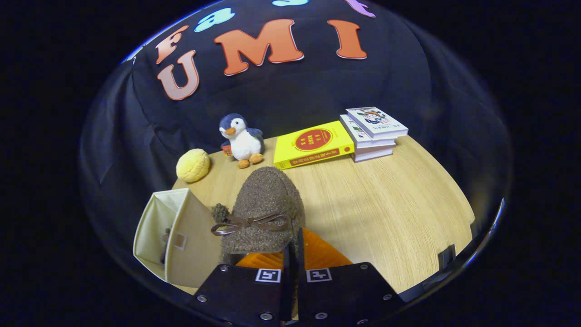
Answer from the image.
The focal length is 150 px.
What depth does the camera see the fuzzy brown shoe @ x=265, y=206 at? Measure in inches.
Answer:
Its depth is about 5.5in.
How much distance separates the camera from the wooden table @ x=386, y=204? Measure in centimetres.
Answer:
31.3cm or so.
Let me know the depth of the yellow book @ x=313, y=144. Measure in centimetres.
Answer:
47.6cm, roughly.
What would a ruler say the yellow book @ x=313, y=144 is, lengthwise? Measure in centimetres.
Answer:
I make the yellow book @ x=313, y=144 about 26.1cm.
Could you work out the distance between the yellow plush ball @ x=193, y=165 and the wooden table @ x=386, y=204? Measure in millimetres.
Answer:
Around 670mm, point to point.
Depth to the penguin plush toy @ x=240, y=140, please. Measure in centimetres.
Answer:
I'd estimate 50.6cm.
